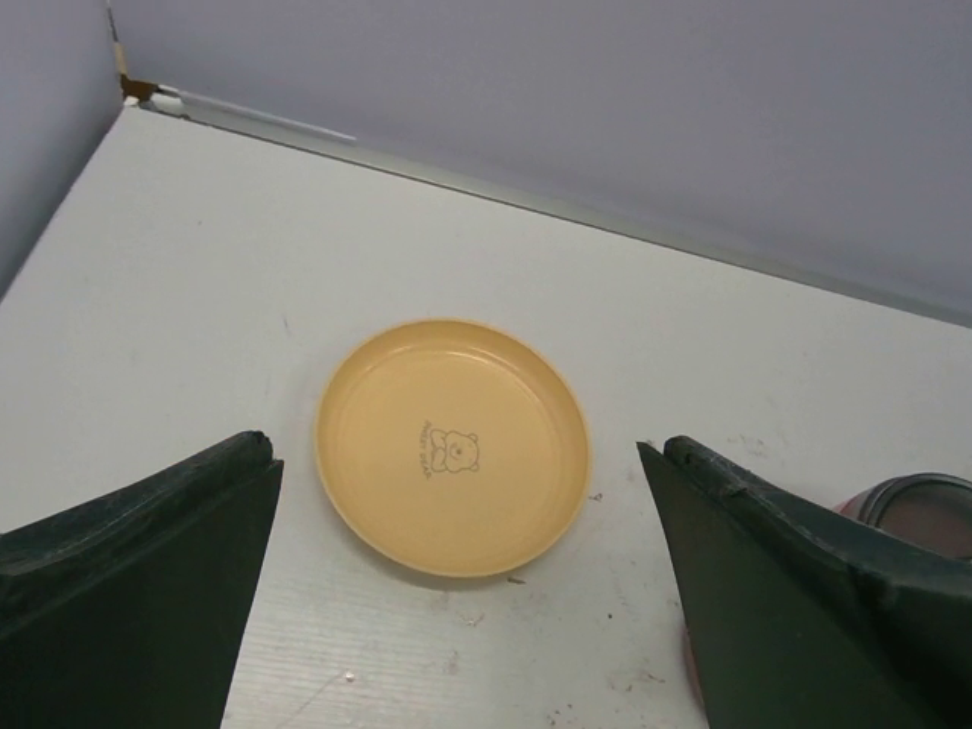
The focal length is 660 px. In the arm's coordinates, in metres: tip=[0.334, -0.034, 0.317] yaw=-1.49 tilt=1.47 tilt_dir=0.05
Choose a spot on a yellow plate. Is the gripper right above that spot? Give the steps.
Yellow plate: pixel (453, 447)
Going straight down, the gripper lands at: (353, 668)
Offset right in the image ≈ 0.053 m
Offset up in the image ≈ 0.152 m
Image right, in the arm's axes = (cos(yaw), sin(yaw)) = (cos(-1.49), sin(-1.49)) = (0.081, -0.997)
Image up, in the arm's axes = (-sin(yaw), cos(yaw)) = (0.997, 0.081)
Move = offset right × image right + offset up × image up = 0.053 × (0.081, -0.997) + 0.152 × (0.997, 0.081) = (0.156, -0.041) m
Goal = tip + move = (0.334, -0.034) + (0.156, -0.041) = (0.490, -0.075) m
Distance to move = √(0.156² + (-0.041)²) = 0.161 m
Lined up (within 0.02 m)? 0.161 ≥ 0.02, so no
